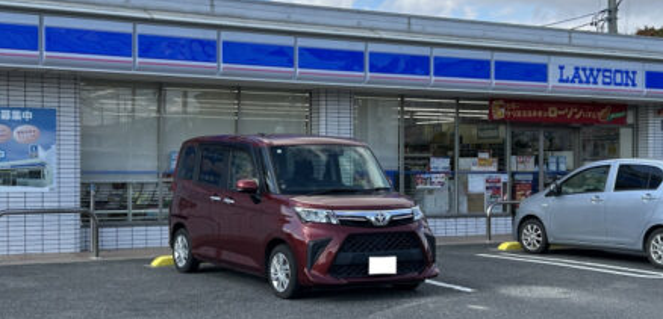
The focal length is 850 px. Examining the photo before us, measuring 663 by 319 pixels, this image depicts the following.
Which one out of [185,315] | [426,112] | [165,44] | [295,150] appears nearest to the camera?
[185,315]

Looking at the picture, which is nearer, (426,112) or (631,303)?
(631,303)

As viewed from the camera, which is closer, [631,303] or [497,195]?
[631,303]

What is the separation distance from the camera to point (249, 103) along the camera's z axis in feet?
49.9

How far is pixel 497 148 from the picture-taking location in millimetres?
17604

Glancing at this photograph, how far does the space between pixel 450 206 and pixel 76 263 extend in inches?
315

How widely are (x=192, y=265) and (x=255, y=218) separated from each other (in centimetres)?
189

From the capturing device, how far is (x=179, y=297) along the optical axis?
28.8ft

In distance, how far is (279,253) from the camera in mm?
8712

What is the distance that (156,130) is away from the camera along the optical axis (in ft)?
47.1

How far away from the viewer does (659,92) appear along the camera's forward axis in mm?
18192

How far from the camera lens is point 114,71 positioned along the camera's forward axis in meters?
12.8

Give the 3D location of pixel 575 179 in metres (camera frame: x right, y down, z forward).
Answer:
(3.72, 0.30, 13.00)

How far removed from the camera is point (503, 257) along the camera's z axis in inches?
503

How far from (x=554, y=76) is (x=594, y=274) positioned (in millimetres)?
6834

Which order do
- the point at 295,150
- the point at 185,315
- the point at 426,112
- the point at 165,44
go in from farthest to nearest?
1. the point at 426,112
2. the point at 165,44
3. the point at 295,150
4. the point at 185,315

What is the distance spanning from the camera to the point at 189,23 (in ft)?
43.6

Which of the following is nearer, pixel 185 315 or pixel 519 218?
pixel 185 315

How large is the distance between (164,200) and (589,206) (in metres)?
6.90

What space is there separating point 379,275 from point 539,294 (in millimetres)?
1888

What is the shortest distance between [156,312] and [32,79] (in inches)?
256

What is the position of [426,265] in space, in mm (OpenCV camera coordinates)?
(980, 1099, 8823)

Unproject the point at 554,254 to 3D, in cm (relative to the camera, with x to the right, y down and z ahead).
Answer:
(351, 150, 1342)
